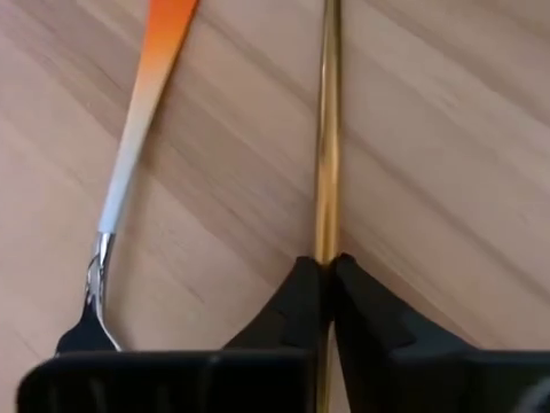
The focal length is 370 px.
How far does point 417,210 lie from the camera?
3.69 inches

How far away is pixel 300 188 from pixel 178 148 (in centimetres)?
3.6

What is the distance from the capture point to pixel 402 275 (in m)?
0.09

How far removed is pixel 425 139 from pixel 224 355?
3.14 inches

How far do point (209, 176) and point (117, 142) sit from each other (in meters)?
0.03

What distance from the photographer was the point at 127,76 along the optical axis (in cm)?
10.7

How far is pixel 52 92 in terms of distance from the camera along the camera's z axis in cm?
11.0

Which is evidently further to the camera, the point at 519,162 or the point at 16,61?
the point at 16,61

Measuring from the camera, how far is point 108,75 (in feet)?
0.35

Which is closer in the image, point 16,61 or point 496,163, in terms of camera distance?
point 496,163

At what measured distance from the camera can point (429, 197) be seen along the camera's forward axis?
93 mm

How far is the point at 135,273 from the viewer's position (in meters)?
0.10

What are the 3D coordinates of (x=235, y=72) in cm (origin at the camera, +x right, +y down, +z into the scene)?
(-1.1, -3.7, 10.3)

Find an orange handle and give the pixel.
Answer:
(142, 104)

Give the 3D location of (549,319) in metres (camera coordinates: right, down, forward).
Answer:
(0.068, 0.028, 0.088)

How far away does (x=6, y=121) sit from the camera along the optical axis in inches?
4.41

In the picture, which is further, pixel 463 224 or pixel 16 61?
pixel 16 61

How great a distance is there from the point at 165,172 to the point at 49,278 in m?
0.04

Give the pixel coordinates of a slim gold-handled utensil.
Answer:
(328,138)
